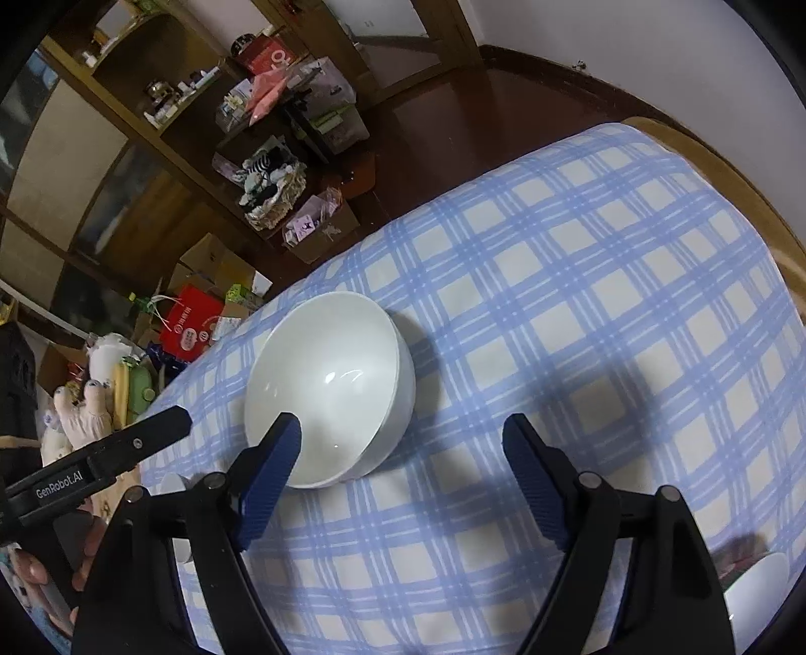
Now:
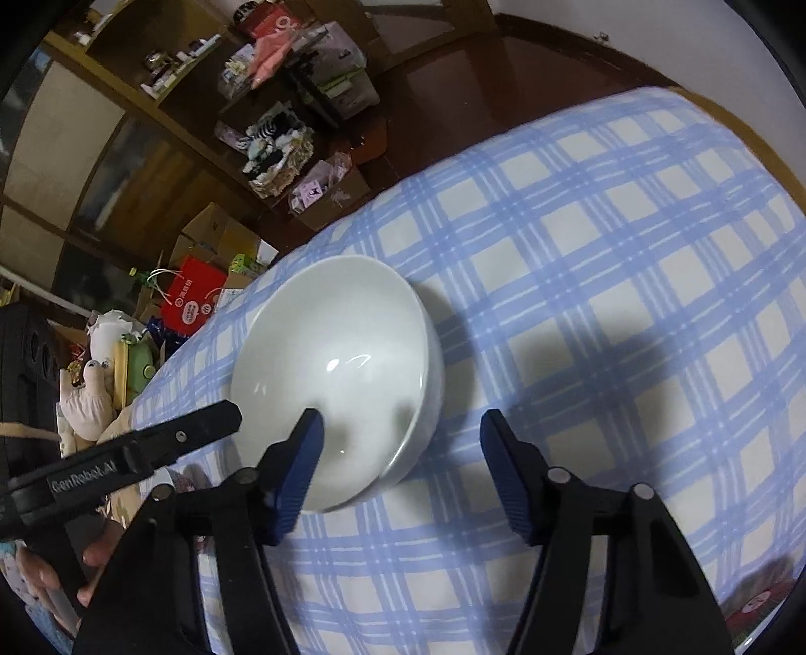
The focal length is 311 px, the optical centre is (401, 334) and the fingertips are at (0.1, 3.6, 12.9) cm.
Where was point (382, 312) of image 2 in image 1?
[367, 335]
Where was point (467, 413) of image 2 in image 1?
[435, 414]
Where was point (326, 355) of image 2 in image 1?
[325, 369]
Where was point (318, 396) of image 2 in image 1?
[319, 402]
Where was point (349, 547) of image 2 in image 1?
[343, 530]
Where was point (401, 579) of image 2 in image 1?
[386, 554]
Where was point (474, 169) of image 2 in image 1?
[443, 216]
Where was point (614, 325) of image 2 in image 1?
[551, 338]
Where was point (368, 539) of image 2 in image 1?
[359, 521]
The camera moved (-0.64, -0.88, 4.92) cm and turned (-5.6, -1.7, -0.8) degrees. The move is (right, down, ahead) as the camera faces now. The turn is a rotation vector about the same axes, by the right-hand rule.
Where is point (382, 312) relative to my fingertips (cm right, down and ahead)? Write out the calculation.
In image 1: (367, 335)
Lens distortion: small
With the camera's turn undone = (367, 335) rotated by (5.6, 1.7, 0.8) degrees = (376, 304)
Shift in y = 304 - 312 = -8 px, too small to triangulate
Estimated depth ≈ 17.0 cm
Right of the camera = (x - centre x) · depth / focal length = (382 - 401) · 17.0 / 311 = -1.0 cm
Down from the camera = (y - centre y) · depth / focal length = (312 - 334) · 17.0 / 311 = -1.2 cm
Offset = (right, down, depth) - fingertips = (-1.0, -1.2, 17.0) - (0.1, 3.6, 12.9) = (-1.1, -4.8, 4.1) cm
Would the fingertips close on that exact spot? no
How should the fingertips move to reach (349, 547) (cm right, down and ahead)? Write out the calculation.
In image 1: (343, 530)
Lens distortion: too large to triangulate
Estimated depth ≈ 15.9 cm
Right of the camera ≈ -3.3 cm
Down from the camera ≈ 13.3 cm
Offset = (right, down, depth) - fingertips = (-3.3, 13.3, 15.9) - (0.1, 3.6, 12.9) = (-3.4, 9.7, 3.0) cm
Would the fingertips close on that exact spot? no
